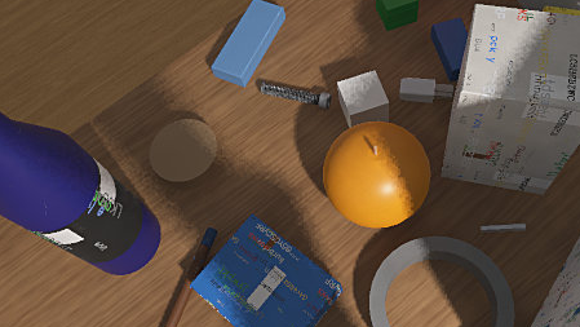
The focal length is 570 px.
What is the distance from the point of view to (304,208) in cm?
46.0

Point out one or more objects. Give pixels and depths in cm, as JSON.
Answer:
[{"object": "block", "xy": [450, 45], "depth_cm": 48.1}, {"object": "plug", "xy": [424, 91], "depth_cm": 47.2}]

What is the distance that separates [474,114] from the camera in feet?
1.16

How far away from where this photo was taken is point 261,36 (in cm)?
51.4

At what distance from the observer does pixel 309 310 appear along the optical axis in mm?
400

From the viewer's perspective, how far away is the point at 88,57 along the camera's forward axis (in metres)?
1.35

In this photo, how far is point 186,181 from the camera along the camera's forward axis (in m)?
0.47

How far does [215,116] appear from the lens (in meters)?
0.51
